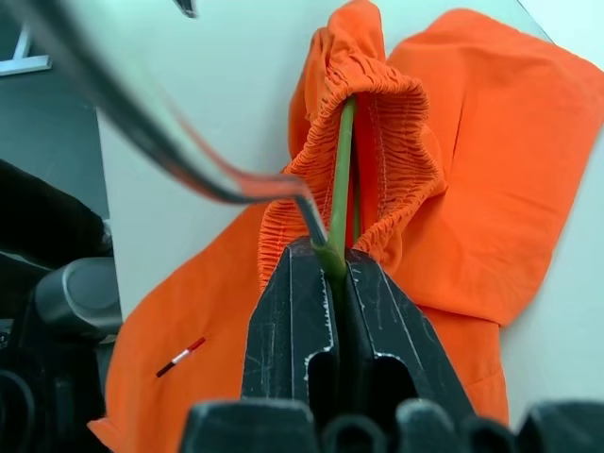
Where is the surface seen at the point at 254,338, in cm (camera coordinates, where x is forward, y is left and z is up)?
(6.2, 0.7, -1.9)

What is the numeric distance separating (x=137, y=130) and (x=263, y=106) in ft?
0.804

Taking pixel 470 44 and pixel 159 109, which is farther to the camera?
pixel 470 44

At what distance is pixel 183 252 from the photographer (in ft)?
0.827

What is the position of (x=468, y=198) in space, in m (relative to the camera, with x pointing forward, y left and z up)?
(0.227, -0.106, 0.017)

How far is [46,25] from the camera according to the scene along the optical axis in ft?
0.119

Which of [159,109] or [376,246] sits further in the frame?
[376,246]

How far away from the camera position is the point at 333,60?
4.79 inches

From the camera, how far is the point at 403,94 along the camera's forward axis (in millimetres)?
115

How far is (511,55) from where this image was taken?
0.266 meters

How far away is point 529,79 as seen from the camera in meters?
0.259

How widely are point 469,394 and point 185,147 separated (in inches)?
7.18

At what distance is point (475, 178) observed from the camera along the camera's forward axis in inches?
9.25

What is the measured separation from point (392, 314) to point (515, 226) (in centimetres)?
18.9

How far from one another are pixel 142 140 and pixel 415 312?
59 mm

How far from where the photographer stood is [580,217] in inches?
8.83

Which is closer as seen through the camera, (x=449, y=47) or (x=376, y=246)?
(x=376, y=246)
